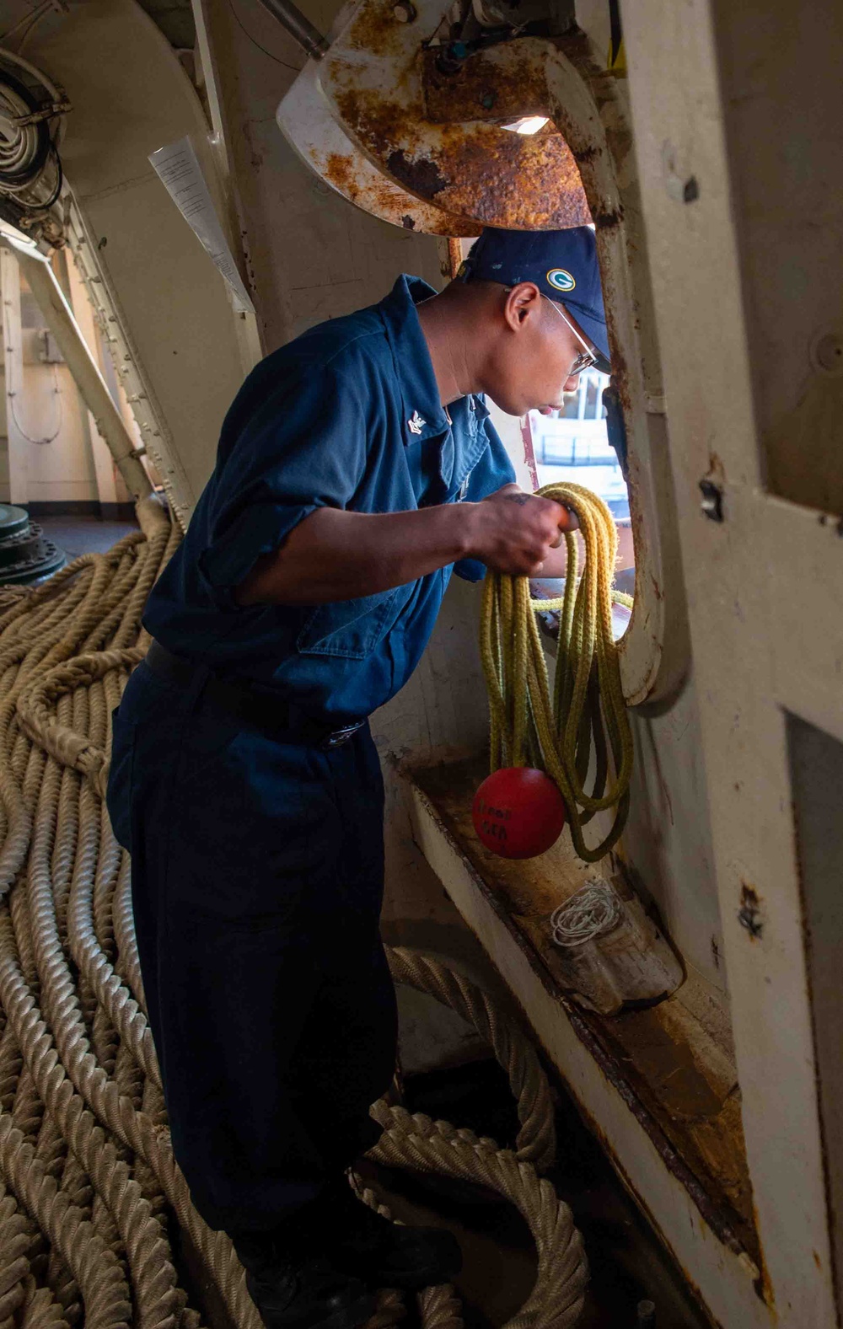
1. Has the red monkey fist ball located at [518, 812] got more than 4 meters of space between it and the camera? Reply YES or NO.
NO
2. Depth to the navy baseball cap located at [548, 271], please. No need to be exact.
Estimated at 2.7 meters.
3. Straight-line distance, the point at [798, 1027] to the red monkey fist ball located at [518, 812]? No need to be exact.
About 0.9 meters.
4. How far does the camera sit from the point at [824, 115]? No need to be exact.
Estimated at 1.7 meters.
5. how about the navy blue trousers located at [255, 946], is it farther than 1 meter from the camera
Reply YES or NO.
YES
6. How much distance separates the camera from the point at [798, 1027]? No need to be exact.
Close to 1.9 meters.
